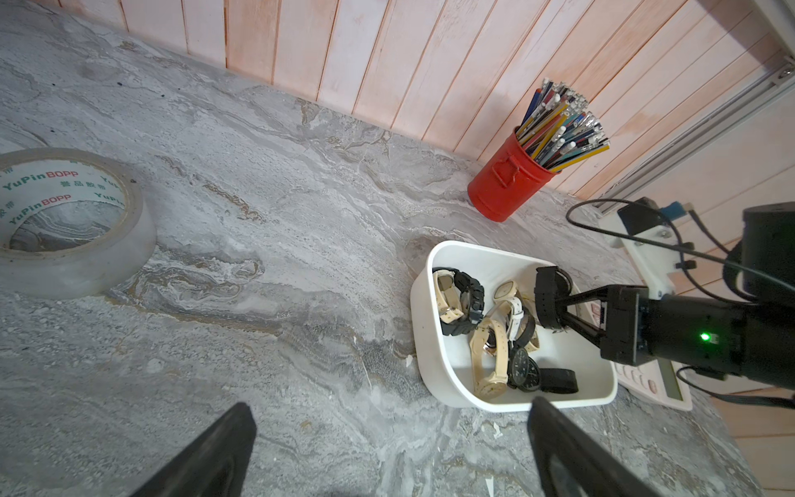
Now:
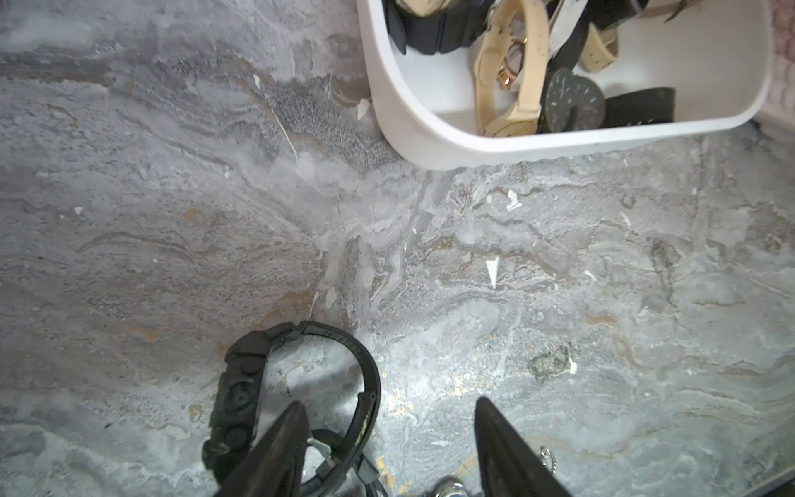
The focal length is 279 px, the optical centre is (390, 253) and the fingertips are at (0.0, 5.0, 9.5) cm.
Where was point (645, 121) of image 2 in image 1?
[564, 389]
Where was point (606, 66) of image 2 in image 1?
[534, 350]
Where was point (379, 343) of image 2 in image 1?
out of view
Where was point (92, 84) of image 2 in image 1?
[269, 334]
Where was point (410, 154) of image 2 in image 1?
[437, 394]
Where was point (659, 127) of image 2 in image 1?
[573, 402]
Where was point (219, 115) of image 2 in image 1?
[332, 358]
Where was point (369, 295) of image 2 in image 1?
out of view
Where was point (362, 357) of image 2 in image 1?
out of view
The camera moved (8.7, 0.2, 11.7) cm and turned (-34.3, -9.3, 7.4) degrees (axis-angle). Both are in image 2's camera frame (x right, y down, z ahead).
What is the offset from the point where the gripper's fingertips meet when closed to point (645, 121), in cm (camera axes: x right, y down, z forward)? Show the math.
In image 1: (564, 389)
Lens distortion: small, but non-square pixels can throw off triangulation
Estimated depth ≈ 18.6 cm
Right of the camera ≈ 17.0 cm
Down from the camera ≈ -8.3 cm
From the fingertips = (right, down, depth) - fingertips = (17.0, -8.3, 18.6) - (0.0, 5.0, 9.5) = (17.0, -13.3, 9.1) cm
Between the fingers? no
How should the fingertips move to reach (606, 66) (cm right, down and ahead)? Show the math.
In image 1: (534, 350)
Lens distortion: small, but non-square pixels can throw off triangulation
Estimated depth ≈ 19.6 cm
Right of the camera ≈ 15.2 cm
Down from the camera ≈ -12.4 cm
From the fingertips = (right, down, depth) - fingertips = (15.2, -12.4, 19.6) - (0.0, 5.0, 9.5) = (15.2, -17.4, 10.1) cm
Between the fingers? no
